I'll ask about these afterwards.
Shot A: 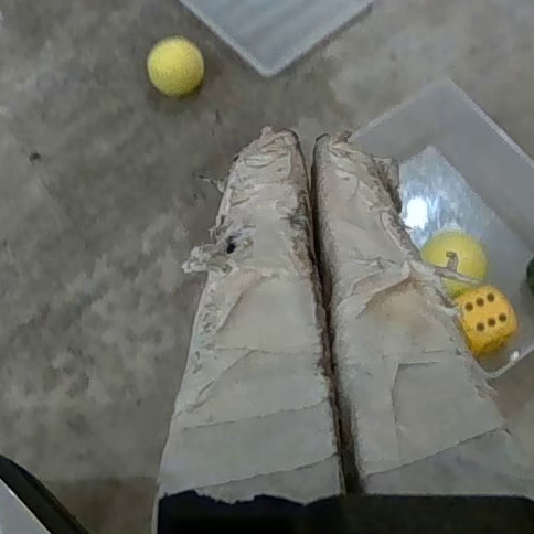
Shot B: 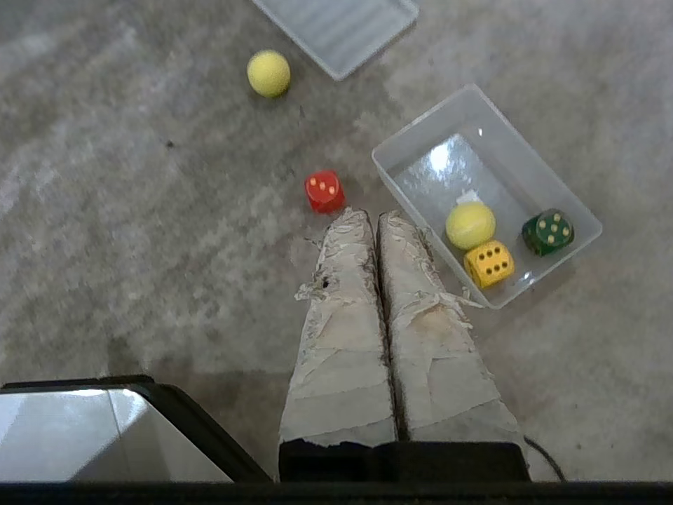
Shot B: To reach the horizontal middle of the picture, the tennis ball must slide left.
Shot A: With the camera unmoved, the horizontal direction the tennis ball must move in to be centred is right.
